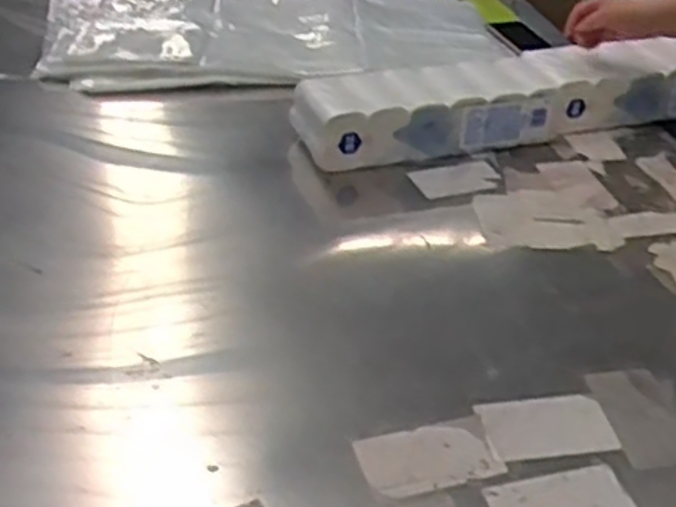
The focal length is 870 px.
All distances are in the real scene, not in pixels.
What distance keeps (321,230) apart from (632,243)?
0.42 metres

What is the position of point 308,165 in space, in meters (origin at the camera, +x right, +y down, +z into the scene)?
(-0.041, -0.122, 1.210)

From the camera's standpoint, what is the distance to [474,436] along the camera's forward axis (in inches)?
32.15

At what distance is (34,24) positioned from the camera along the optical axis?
5.908 feet

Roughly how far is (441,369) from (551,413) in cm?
11.6

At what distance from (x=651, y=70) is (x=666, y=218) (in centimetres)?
28.1

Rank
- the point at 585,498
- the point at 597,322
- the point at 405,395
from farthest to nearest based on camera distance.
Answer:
the point at 597,322
the point at 405,395
the point at 585,498

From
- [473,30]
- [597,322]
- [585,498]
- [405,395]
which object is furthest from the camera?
[473,30]

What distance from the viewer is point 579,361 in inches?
35.90

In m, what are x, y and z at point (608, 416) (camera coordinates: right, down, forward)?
(0.265, 0.159, 0.842)

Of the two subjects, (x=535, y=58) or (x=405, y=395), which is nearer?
(x=405, y=395)

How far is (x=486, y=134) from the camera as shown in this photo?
1.23 metres

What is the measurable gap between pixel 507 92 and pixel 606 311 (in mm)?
407

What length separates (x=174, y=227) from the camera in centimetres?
165.5

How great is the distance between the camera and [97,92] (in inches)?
52.22

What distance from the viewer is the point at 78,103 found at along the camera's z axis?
1.31 m

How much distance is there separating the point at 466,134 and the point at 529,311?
1.265ft

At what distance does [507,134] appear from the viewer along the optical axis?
1.24m

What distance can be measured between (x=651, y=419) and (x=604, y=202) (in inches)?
15.86

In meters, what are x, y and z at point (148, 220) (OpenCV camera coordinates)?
(-0.340, -0.059, 1.569)

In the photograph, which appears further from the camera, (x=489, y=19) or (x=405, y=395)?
(x=489, y=19)

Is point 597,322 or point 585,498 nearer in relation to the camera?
point 585,498

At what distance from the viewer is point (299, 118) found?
1221mm
